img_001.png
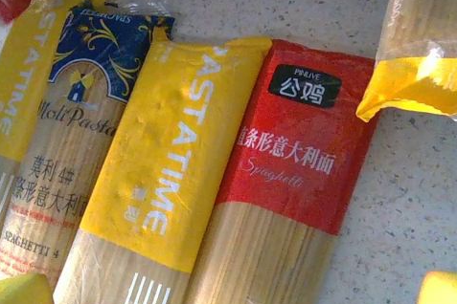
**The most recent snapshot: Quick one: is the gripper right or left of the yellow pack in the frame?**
Right

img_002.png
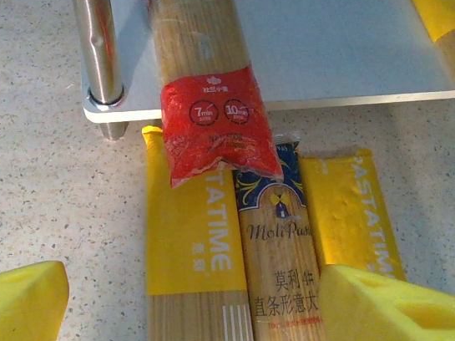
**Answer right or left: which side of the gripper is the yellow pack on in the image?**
Right

